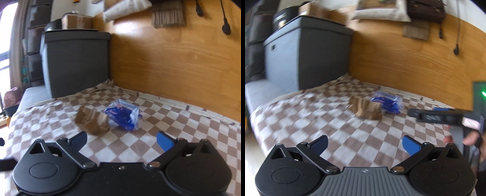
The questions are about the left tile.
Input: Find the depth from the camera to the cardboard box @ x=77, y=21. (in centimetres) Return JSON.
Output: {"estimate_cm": 58.7}
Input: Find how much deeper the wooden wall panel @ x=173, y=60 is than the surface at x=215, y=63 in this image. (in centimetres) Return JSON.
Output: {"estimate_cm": 11.5}
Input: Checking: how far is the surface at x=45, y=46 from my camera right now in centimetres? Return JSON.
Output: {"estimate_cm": 36.7}
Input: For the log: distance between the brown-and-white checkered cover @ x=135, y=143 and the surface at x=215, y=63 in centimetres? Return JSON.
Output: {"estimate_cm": 35.1}
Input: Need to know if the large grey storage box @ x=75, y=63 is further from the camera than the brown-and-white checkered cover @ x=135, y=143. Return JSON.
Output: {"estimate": true}
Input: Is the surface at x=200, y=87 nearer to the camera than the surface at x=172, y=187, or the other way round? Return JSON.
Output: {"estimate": "surface at x=172, y=187"}
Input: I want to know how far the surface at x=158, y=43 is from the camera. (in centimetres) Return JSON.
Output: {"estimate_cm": 38.8}
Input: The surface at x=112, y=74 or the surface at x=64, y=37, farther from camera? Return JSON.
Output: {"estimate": "surface at x=112, y=74"}
